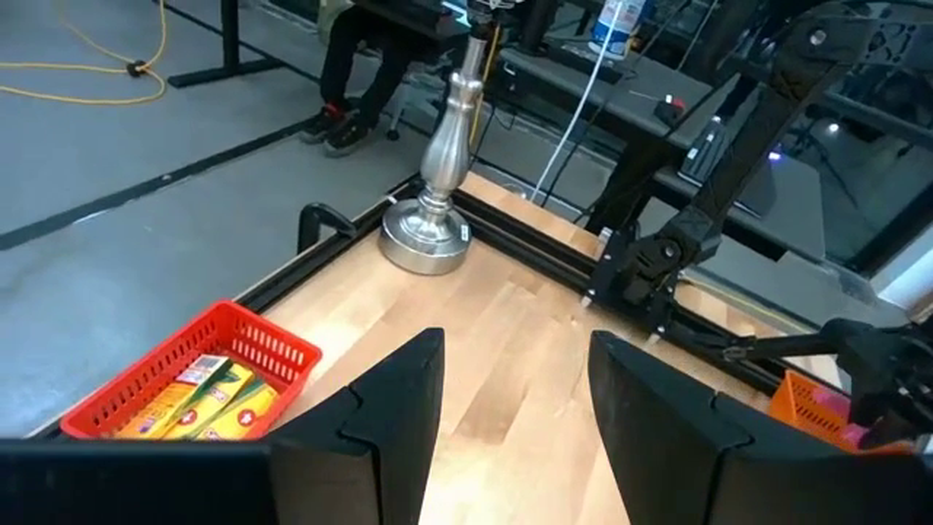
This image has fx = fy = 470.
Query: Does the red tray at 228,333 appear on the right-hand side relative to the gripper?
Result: No
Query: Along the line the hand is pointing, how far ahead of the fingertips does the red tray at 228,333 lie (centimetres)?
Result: About 31 centimetres
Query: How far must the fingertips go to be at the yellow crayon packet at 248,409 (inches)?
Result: About 15 inches
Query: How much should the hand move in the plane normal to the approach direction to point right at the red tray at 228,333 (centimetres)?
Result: 24 centimetres left, 16 centimetres down
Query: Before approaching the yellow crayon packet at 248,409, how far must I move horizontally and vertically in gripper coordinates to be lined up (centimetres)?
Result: 20 centimetres left, 20 centimetres down
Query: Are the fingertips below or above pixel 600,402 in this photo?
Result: Above
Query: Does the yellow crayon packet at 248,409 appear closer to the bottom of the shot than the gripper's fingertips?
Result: Yes
